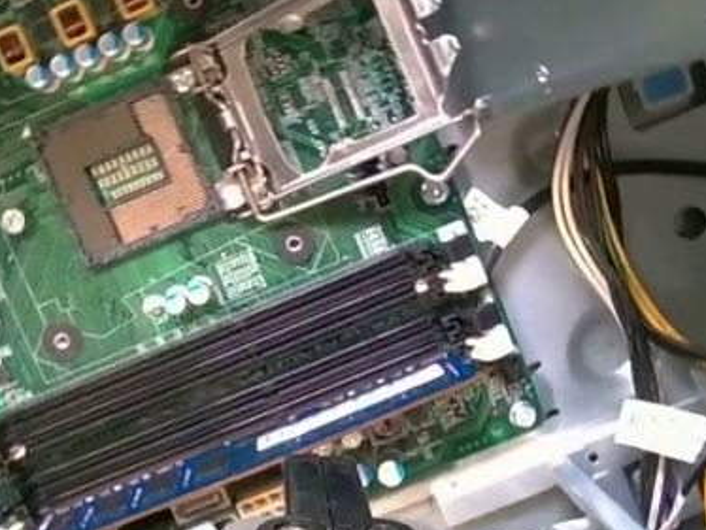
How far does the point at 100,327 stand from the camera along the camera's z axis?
21.4 cm

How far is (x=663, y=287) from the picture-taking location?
0.240 metres

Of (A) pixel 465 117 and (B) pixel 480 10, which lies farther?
(A) pixel 465 117

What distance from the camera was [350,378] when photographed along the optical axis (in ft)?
0.710

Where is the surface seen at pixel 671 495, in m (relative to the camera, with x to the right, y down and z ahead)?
(0.093, 0.068, 0.229)

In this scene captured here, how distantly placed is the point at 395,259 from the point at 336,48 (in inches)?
2.44

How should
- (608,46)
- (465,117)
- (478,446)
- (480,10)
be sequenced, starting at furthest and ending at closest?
(478,446) → (465,117) → (480,10) → (608,46)

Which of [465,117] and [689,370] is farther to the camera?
[689,370]

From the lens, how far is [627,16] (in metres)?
0.114

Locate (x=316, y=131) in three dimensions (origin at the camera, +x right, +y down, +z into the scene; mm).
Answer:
(-11, -38, 215)

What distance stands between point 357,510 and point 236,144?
111 millimetres

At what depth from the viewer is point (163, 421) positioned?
0.213 meters

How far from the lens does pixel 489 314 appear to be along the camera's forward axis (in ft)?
0.680

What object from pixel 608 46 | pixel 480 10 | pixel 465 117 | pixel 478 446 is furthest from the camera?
pixel 478 446

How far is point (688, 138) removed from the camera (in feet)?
0.774

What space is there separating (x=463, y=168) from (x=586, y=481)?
97 mm

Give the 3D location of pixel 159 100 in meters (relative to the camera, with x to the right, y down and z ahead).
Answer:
(-0.054, -0.046, 0.206)

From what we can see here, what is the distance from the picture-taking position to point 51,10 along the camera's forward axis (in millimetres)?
195

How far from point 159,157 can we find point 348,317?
2.79 inches

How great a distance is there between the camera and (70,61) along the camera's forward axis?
8.00 inches

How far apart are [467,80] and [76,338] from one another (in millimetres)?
131

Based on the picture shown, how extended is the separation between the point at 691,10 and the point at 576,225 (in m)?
0.130
